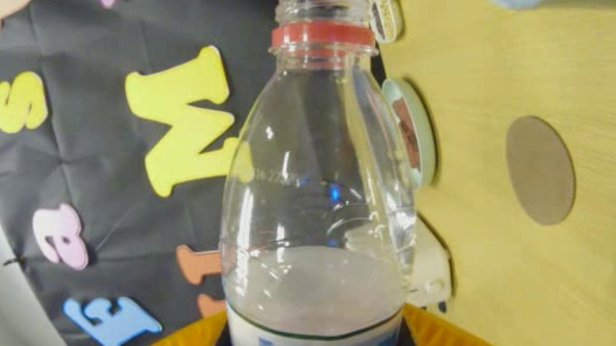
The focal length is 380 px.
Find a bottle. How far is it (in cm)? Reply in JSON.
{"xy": [320, 203], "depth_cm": 9.2}
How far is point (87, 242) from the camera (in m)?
1.050
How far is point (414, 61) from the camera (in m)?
0.517
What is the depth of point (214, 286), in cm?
98.3
